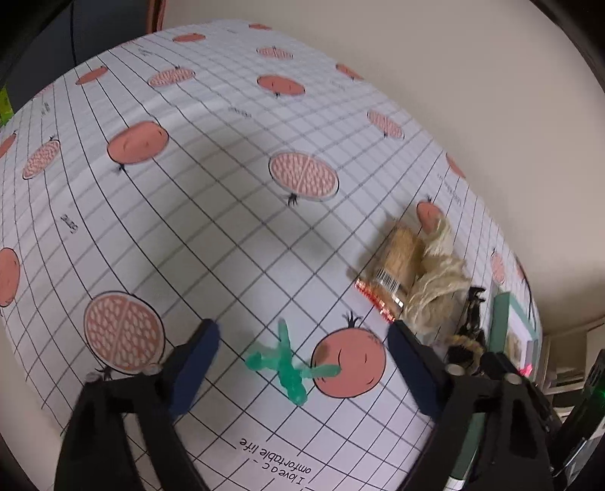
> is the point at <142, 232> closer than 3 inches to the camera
No
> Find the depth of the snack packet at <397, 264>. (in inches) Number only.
7.5
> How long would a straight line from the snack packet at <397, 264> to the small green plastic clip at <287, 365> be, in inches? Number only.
4.9
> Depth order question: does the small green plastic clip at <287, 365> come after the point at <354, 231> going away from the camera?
No
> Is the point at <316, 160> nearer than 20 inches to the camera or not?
Yes
